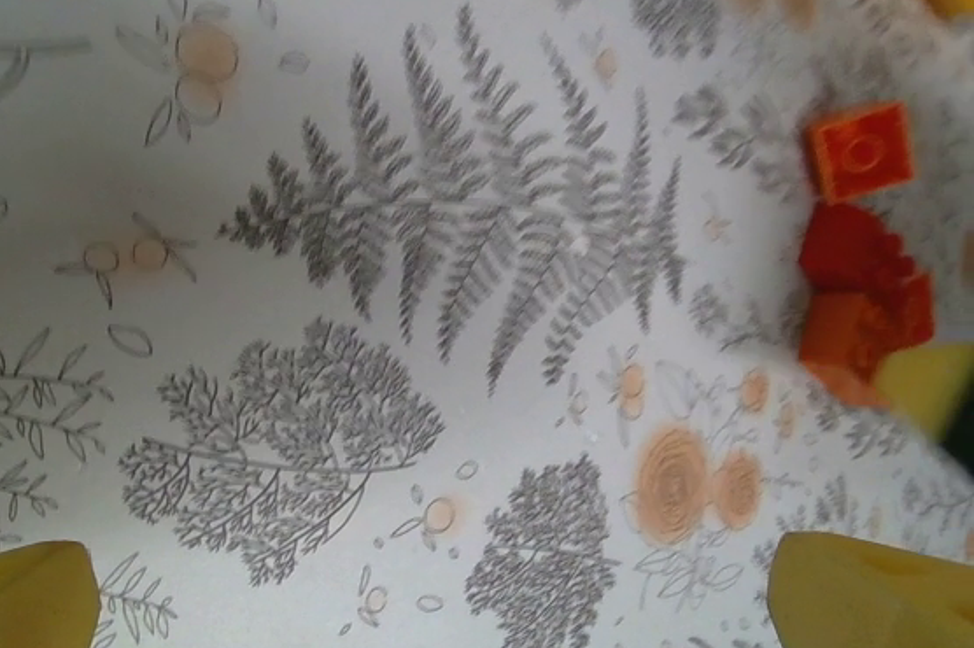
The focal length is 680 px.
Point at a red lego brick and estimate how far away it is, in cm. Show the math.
Location: (859, 146)
Edges: (852, 111), (873, 191)
Span in the image = sqrt((873 - 852)^2 + (191 - 111)^2) = 83 px
Actual span ≈ 3.3 cm
Distance from the camera = focal length * actual span / span in the image = 680 * 3.3 / 83 = 27.0 cm
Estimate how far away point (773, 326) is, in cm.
26.6
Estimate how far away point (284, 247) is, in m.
0.15
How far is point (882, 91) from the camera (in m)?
0.32
